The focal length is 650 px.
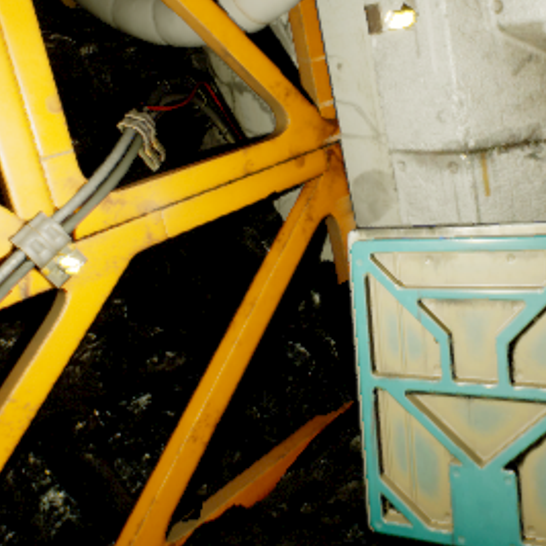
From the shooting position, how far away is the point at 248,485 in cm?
515

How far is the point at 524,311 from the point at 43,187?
2814mm

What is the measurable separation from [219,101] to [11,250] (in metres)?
3.09

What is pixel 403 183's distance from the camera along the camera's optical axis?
4346 mm

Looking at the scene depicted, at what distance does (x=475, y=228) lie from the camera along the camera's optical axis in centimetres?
386

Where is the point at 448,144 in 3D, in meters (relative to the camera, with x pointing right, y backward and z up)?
(1.11, -3.93, 0.81)

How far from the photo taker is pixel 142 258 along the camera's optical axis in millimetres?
6006

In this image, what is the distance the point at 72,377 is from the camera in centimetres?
562

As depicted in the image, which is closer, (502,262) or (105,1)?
(502,262)

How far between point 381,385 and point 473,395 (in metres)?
0.57

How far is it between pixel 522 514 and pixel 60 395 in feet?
11.6

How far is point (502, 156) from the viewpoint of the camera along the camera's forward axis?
383 cm

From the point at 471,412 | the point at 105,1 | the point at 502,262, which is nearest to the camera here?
the point at 502,262

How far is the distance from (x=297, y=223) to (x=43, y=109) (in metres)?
2.06

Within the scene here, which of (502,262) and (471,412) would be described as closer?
(502,262)

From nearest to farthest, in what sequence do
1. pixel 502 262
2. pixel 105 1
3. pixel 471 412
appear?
pixel 502 262 → pixel 471 412 → pixel 105 1

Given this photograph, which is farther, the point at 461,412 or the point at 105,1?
the point at 105,1

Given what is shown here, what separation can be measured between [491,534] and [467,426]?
61 cm

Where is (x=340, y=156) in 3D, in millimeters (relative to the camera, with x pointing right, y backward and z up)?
(566, -5245, 971)

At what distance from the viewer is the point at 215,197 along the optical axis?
4539mm

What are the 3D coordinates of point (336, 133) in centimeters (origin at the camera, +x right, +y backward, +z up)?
(53, -517, 114)

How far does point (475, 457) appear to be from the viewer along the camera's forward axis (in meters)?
4.06

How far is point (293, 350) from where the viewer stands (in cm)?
594
